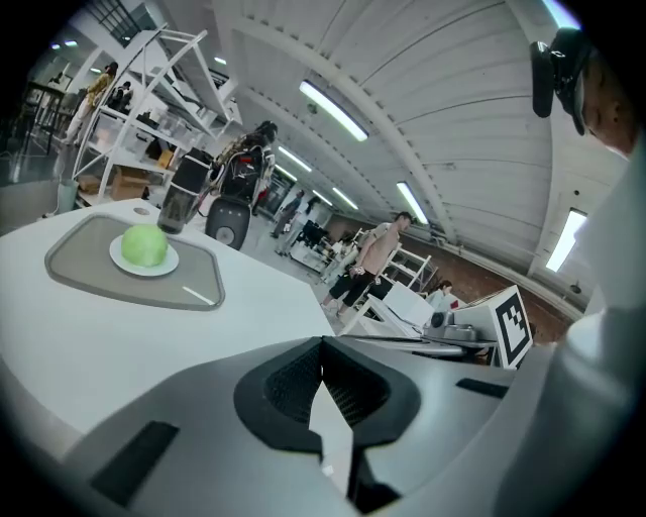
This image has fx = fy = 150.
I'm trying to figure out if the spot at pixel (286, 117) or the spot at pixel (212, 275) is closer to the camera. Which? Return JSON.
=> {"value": "spot at pixel (212, 275)"}
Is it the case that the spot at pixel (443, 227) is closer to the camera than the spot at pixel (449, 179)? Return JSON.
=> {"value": false}
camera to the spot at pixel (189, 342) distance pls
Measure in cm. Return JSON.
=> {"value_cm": 17}
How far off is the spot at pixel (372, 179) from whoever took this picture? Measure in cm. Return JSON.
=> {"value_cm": 355}
